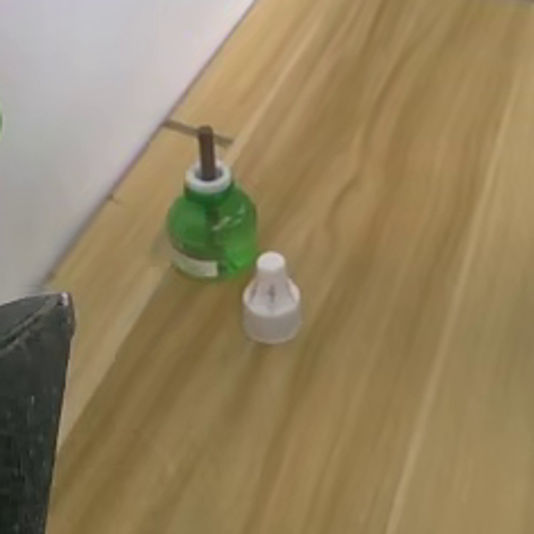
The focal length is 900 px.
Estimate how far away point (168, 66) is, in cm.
53.5
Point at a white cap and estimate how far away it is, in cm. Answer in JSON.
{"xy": [272, 297], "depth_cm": 40.4}
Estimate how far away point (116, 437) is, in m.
0.377
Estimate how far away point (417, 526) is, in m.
0.342
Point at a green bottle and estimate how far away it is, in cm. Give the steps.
Pixel: (211, 218)
Opposite edges: (175, 203), (252, 203)
Apparent size = 252 - 175 = 77 px
Actual size ≈ 3.7 cm
Depth = focal length × actual size / apparent size = 900 × 3.7 / 77 = 43.2 cm
